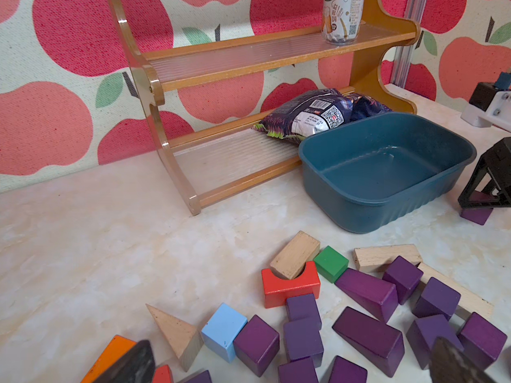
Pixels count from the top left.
Along where the gripper points, the separation between its tips and the teal storage bin near 383,163 is 14.8 inches.
Distance from the claw tips to the orange block near 281,288 is estimated at 7.1 inches.
The fingertips would draw level with the light-blue cube near 226,322 after a forward move of 4.2 inches.
The side offset from the fingertips to the light-blue cube near 226,322 works out to 2.2 inches to the left.
